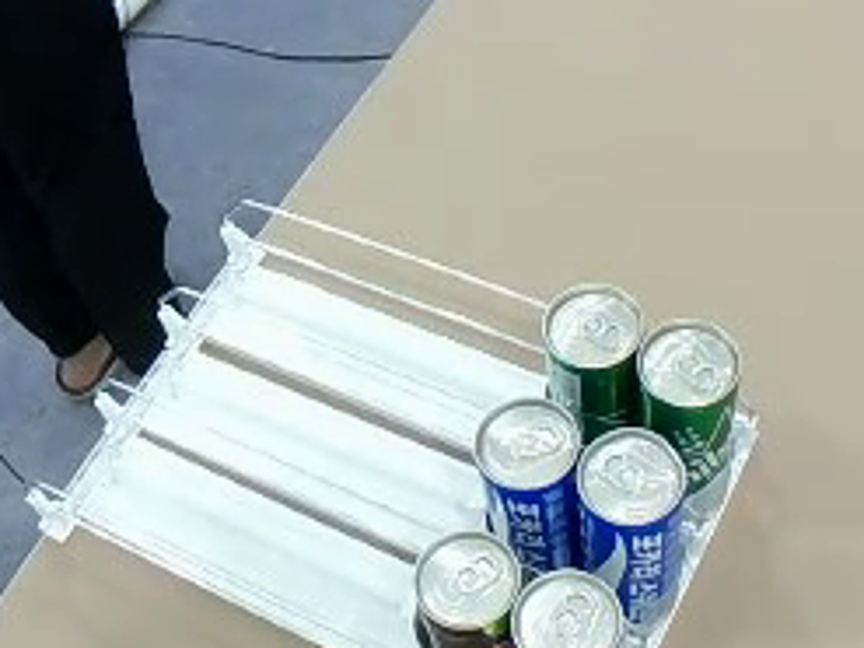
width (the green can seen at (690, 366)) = 4 centimeters
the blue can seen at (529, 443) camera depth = 60 centimeters
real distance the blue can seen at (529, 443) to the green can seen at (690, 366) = 9 centimeters
